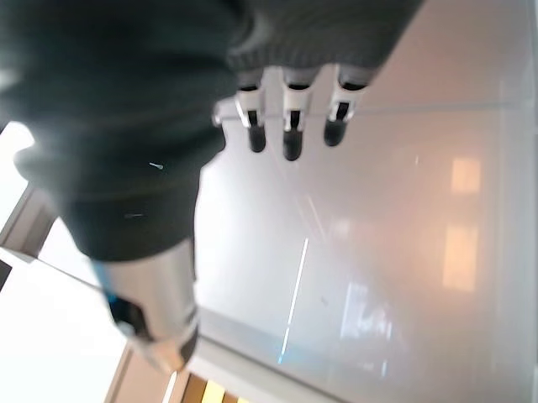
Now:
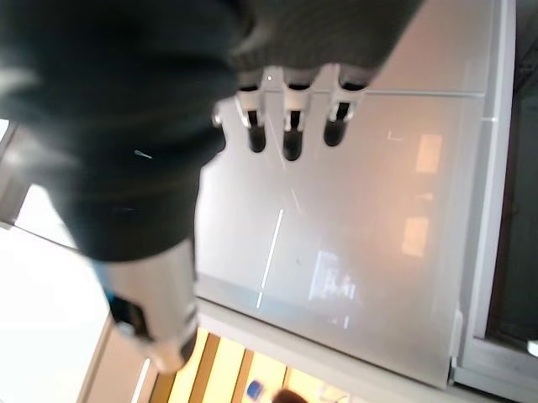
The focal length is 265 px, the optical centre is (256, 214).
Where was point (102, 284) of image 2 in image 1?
on the gripper
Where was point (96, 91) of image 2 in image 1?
on the gripper
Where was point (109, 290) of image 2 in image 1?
on the gripper
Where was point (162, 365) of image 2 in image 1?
on the gripper
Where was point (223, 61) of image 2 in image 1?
on the gripper
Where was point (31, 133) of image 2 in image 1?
on the gripper
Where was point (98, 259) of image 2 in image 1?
on the gripper
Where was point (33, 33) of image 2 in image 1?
on the gripper
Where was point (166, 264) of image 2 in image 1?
on the gripper
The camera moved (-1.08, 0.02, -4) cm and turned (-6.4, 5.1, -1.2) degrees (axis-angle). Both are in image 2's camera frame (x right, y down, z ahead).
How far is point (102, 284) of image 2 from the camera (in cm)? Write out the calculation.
Match in image 1: it moves with the camera, so can't triangulate
Depth by eye ≈ 6.8 cm
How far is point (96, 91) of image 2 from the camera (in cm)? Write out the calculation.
Match in image 1: it moves with the camera, so can't triangulate
Depth by eye ≈ 4.2 cm
